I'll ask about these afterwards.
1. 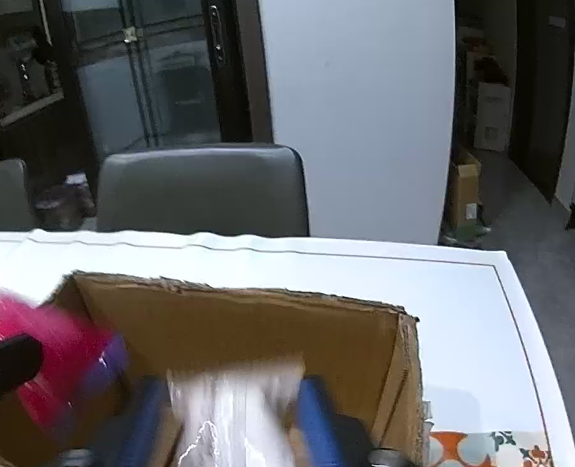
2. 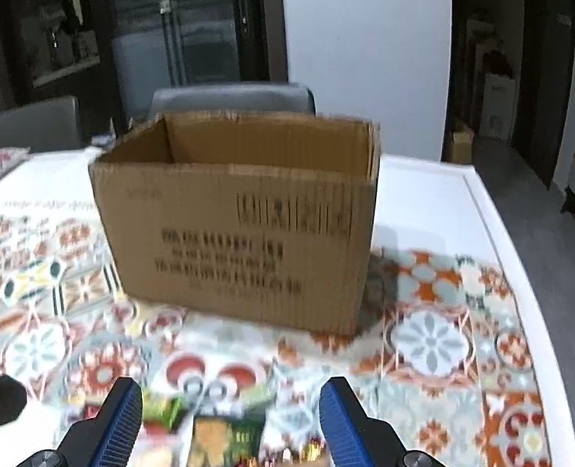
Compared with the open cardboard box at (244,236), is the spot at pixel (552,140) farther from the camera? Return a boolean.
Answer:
True
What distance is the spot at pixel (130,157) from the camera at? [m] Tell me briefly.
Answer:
0.359m, roughly.
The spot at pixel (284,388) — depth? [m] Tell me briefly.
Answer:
Approximately 0.293m.
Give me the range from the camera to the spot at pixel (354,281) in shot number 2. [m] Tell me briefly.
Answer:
0.294m or so.
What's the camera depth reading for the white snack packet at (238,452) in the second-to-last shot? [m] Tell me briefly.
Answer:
About 0.088m.
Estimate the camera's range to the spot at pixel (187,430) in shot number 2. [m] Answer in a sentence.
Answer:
It's roughly 0.256m from the lens.
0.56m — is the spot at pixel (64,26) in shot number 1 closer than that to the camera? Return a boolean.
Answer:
False
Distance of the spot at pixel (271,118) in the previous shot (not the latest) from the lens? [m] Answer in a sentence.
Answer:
It's about 1.268m away.
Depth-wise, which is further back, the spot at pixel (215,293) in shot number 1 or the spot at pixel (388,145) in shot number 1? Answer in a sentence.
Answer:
I'd go with the spot at pixel (388,145) in shot number 1.
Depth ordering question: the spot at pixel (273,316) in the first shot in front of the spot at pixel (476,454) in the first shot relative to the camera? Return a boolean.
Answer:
True
